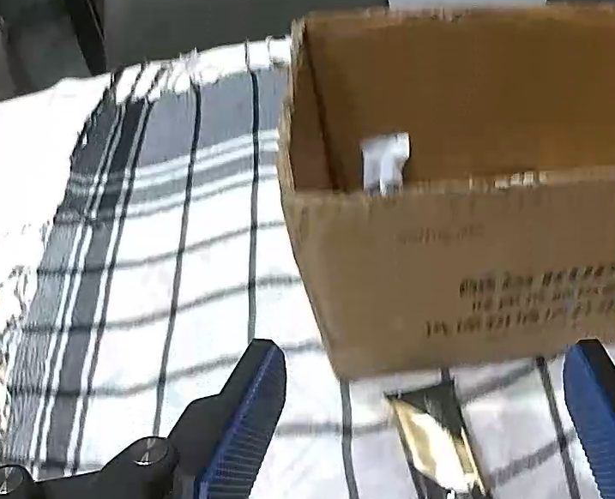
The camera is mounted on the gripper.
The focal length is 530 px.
Depth of the surface at <141, 66> from the viewer in mm?
Answer: 607 mm
Can you tell how far the surface at <458, 448> is from the camera in mm?
Answer: 255 mm
Ranking the surface at <551, 95> and the surface at <226, 78> by distance from the camera, which comes out farther?
Answer: the surface at <226, 78>
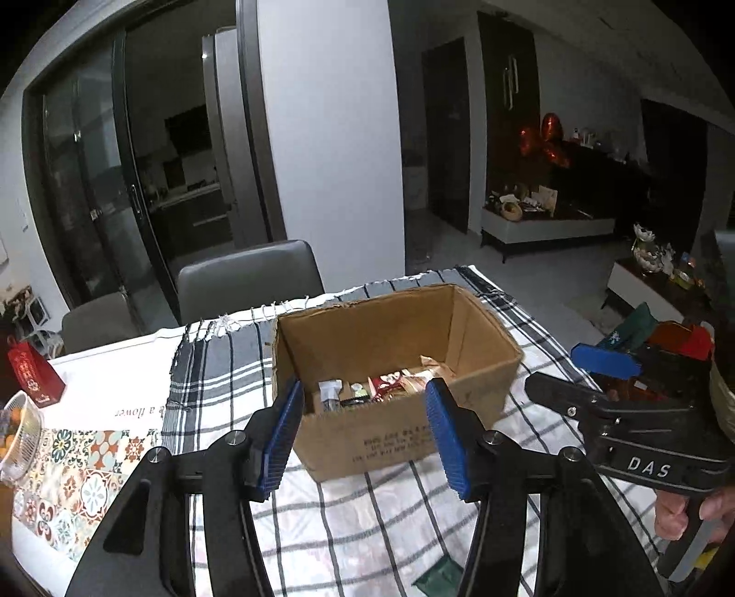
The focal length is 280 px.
Depth of the surface at <476, 118> from the viewer in mm?
Answer: 1944 mm
Can you tell how far the surface at <462, 197> is from the camera in mm?
Answer: 2656 mm
Ranking the surface at <356, 372> and the surface at <234, 223> by distance from the camera, which comes out farther?
Answer: the surface at <234, 223>
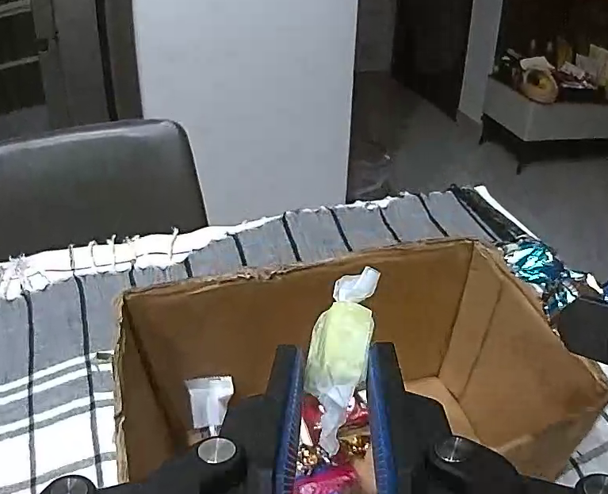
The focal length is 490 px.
Depth of the surface at <22, 176> from the viewer in mm?
Answer: 546 mm
Can you tell how far the surface at <19, 397> is from the camera in mm?
Answer: 370 mm
Ranking the surface at <29, 121> and the surface at <583, 207> by distance from the camera, which comes out farther?
Answer: the surface at <29, 121>
